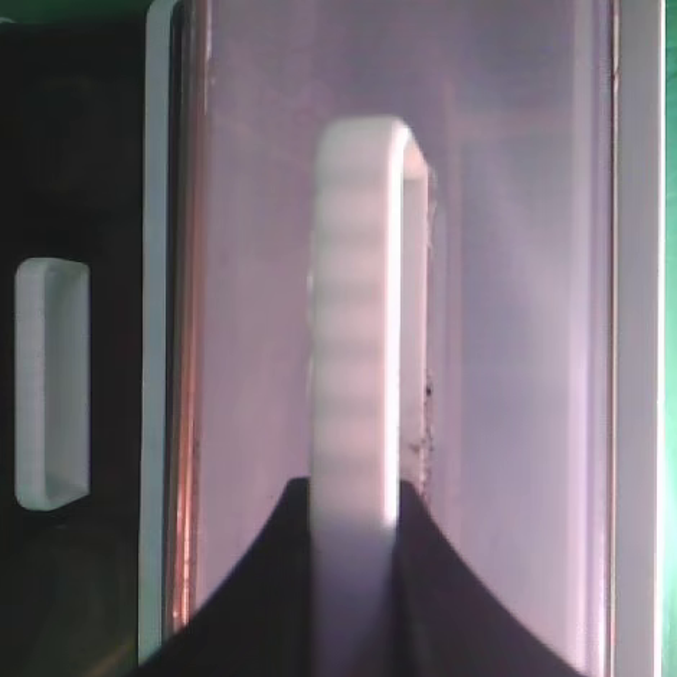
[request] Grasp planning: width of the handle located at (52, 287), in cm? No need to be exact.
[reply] Something like 3 cm.
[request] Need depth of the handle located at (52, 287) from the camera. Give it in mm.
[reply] Maybe 295 mm.
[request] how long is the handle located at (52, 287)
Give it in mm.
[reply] around 102 mm
